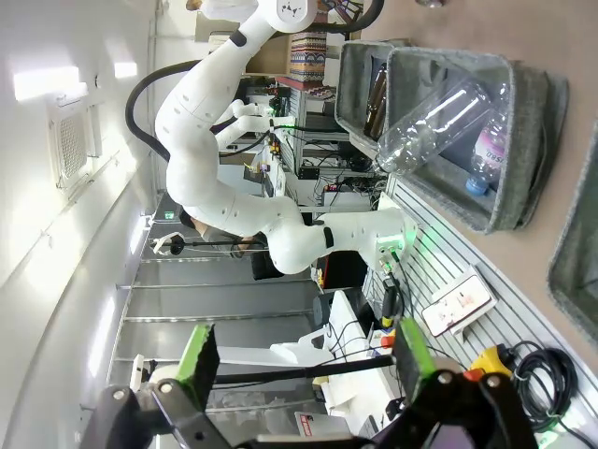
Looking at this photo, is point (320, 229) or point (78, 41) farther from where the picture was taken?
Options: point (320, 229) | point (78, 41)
point (78, 41)
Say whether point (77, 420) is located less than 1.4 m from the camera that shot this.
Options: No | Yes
No
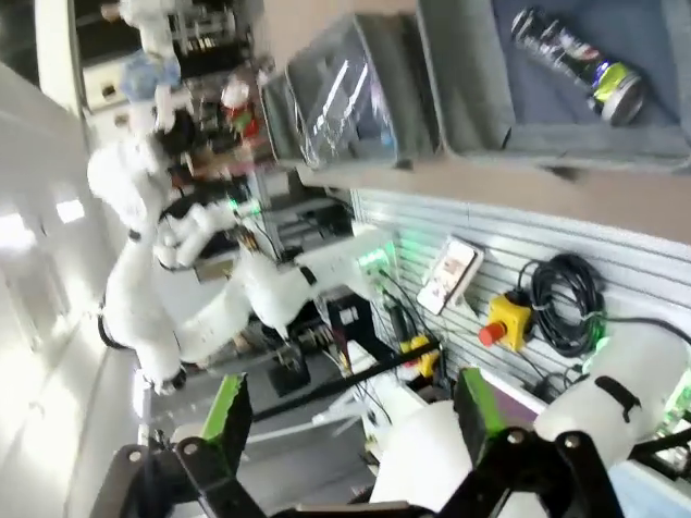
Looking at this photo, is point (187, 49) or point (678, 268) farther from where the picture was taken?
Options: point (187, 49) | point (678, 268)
point (187, 49)
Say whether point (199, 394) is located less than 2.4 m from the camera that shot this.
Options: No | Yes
No
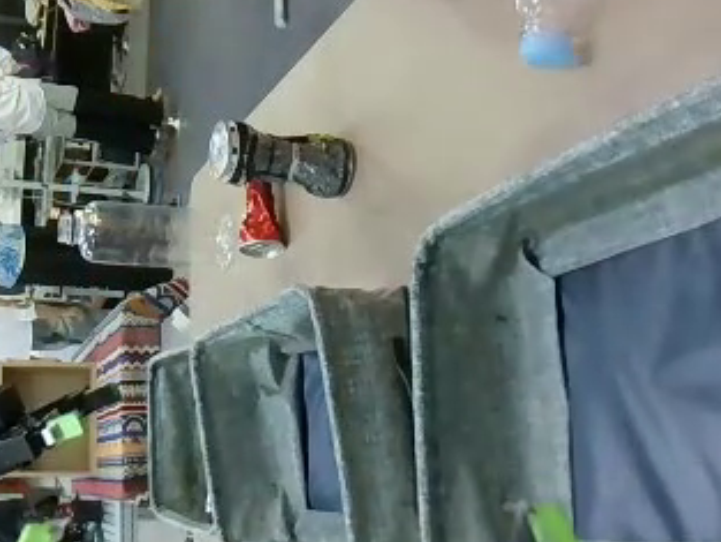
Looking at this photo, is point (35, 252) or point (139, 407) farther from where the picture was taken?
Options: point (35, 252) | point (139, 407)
point (35, 252)
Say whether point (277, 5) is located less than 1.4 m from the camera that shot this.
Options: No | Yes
No
